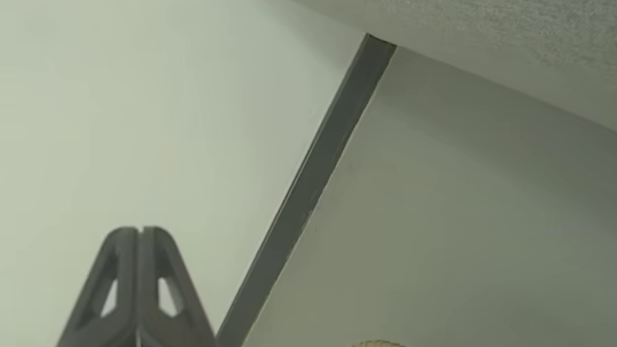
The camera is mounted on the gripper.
Checking the spot at (x=368, y=136) against the spot at (x=569, y=214), the one with less depth is the spot at (x=569, y=214).
The spot at (x=73, y=190) and the spot at (x=227, y=249) are 23.7cm apart.
Between the spot at (x=225, y=275) and the spot at (x=565, y=34), the more distant from the lens is the spot at (x=225, y=275).
The camera sees the spot at (x=227, y=249) at a depth of 76.6cm.
By my estimate, the spot at (x=73, y=190) is 62.1cm from the camera.
As the crow flies, the spot at (x=387, y=98) to the spot at (x=225, y=275) is 31.6cm.
From the viewpoint of this photo, the spot at (x=387, y=98) is 73.8cm away.
The vector from the spot at (x=368, y=136) to the spot at (x=565, y=34) has a length of 52.0cm.
